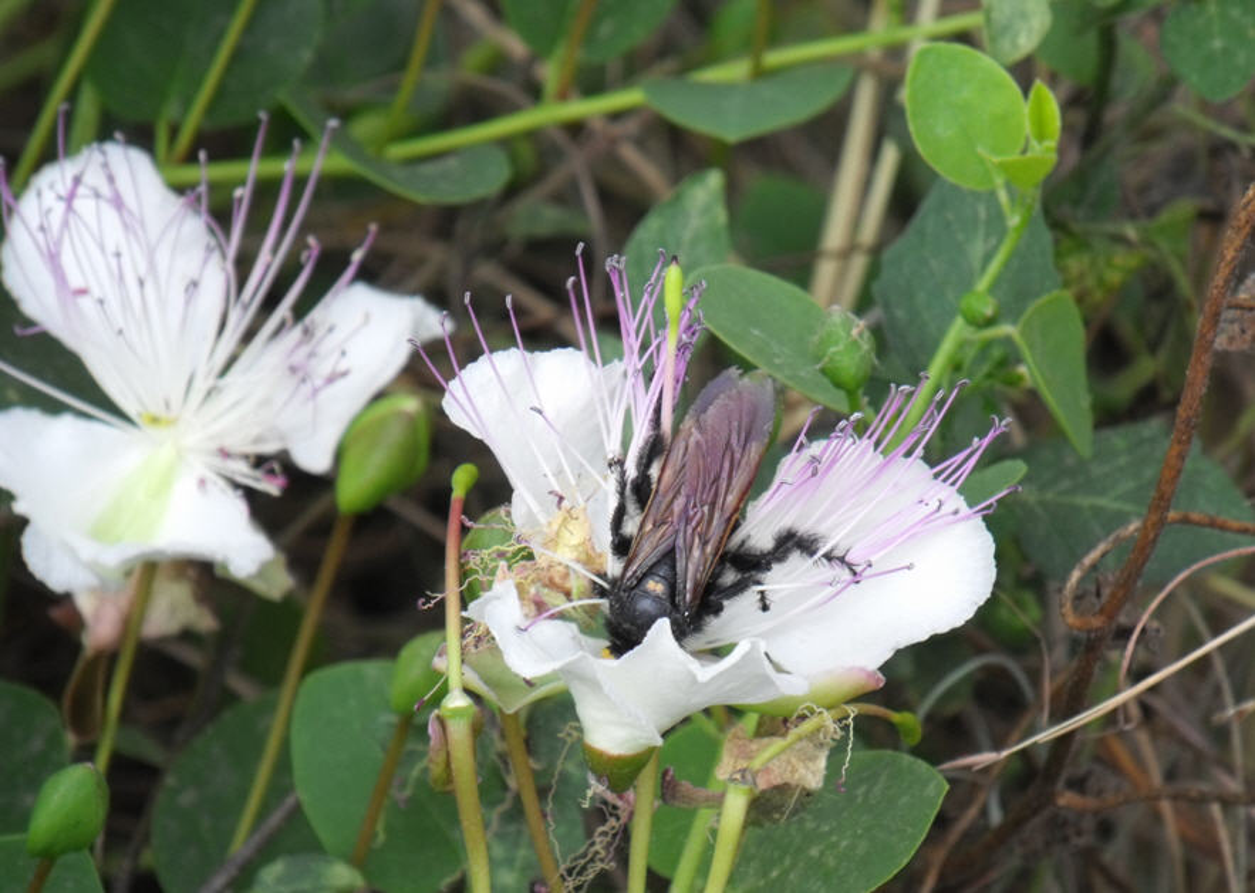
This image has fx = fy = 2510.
From the green stem near (572,108) to the flower stalk near (293,677) it is 95 millimeters.
The white flower near (790,607) appears at a camera distance of 235 millimeters.
The distance from the white flower near (790,607) to the white petal near (630,678) is 25 millimeters.
The flower stalk near (293,677) is at a depth of 286 millimeters.
The camera's distance to the green stem near (572,108) comes out to 339 millimeters.
